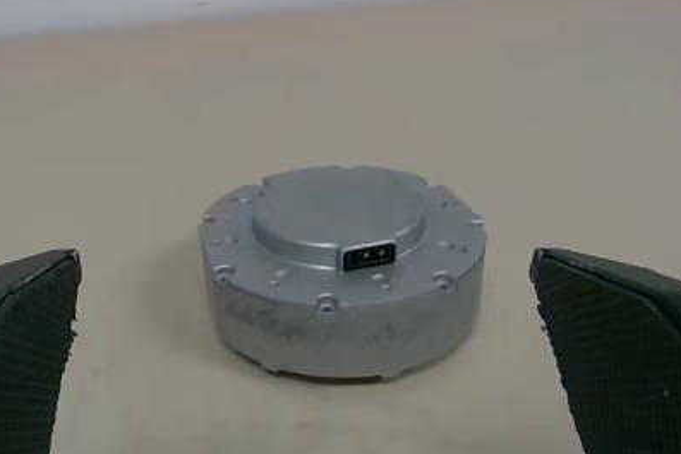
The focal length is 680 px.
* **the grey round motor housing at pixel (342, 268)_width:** 79 mm.
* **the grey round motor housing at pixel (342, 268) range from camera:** 192 mm.
